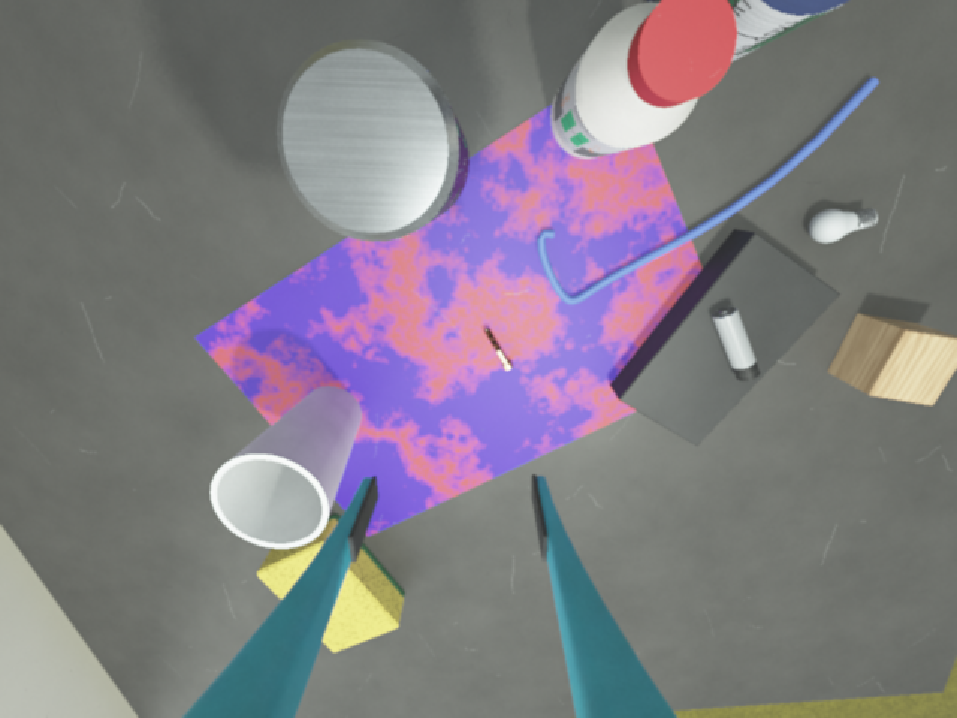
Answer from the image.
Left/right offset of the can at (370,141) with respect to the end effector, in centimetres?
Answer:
3.6 centimetres to the left
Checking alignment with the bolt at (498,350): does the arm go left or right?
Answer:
right
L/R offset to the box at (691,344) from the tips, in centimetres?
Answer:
14.9 centimetres to the right
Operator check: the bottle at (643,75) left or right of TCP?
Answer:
right
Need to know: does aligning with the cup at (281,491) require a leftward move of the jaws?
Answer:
yep
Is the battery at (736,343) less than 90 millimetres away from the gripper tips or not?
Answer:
nope
